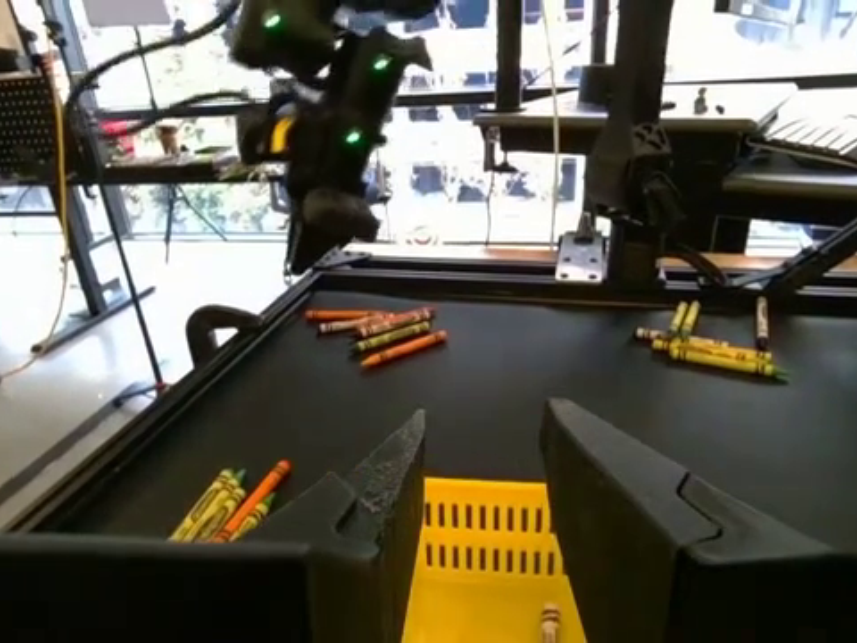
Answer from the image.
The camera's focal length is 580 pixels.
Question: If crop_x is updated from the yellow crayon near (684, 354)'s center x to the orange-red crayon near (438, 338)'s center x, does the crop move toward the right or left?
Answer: left

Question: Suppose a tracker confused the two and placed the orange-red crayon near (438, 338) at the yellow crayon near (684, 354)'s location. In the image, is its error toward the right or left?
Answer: right

